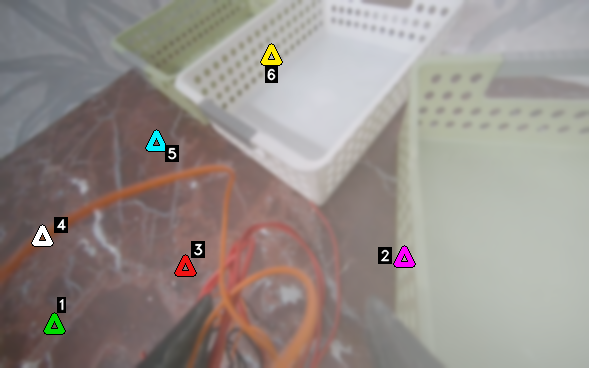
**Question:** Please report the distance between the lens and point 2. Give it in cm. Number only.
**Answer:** 14.6

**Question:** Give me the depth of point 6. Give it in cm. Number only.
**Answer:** 31.5

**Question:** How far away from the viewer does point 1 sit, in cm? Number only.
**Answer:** 21.4

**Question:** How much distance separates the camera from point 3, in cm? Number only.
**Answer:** 21.9

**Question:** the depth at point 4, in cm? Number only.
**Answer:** 26.5

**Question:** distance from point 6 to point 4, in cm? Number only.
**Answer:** 38.3

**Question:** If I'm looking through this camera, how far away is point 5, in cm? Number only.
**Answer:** 32.5

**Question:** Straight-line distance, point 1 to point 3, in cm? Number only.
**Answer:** 14.5

